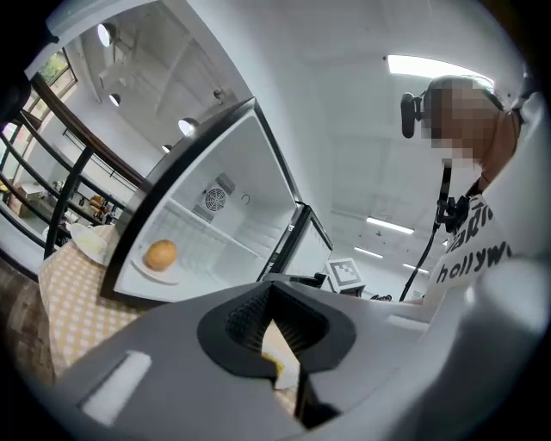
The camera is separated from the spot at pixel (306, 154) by 206.9 centimetres.
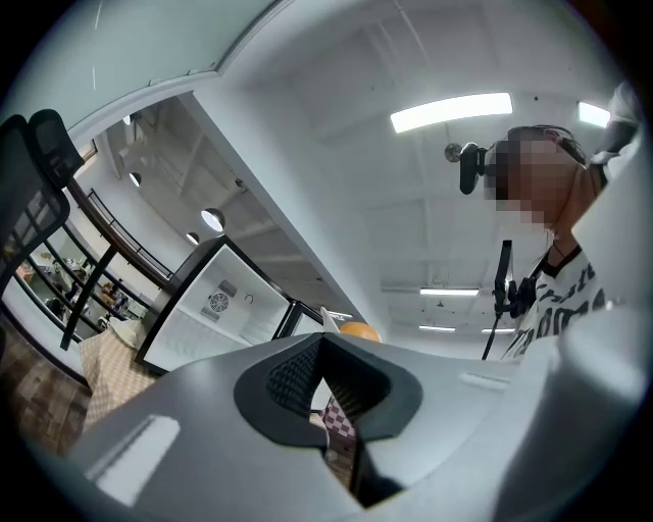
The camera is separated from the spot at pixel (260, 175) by 139.5 centimetres.
